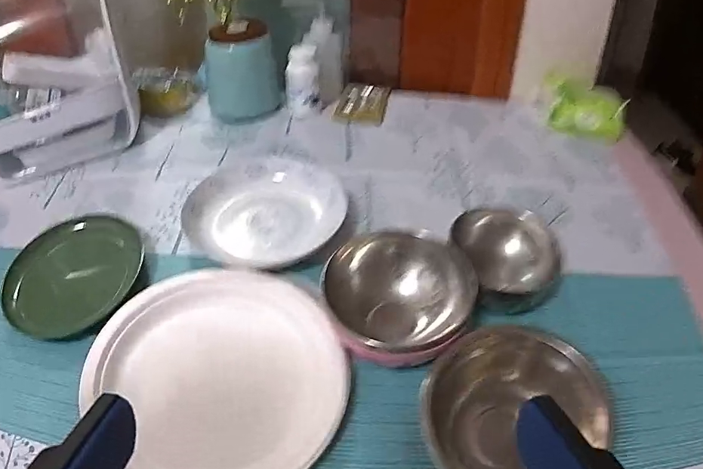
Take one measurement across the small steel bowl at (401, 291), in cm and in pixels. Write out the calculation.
True span ≈ 12.3 cm
Edge pixels: (322, 291), (477, 291)
Apparent span = 477 − 322 = 155 px
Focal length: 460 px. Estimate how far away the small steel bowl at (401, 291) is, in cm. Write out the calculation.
Distance = focal length × true span / apparent span = 460 × 12.3 / 155 = 36.5 cm
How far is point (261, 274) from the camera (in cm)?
44.4
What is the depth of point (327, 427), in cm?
32.9
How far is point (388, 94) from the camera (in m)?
0.709
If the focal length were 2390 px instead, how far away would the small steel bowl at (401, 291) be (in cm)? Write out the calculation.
Distance = focal length × true span / apparent span = 2390 × 12.3 / 155 = 189.7 cm
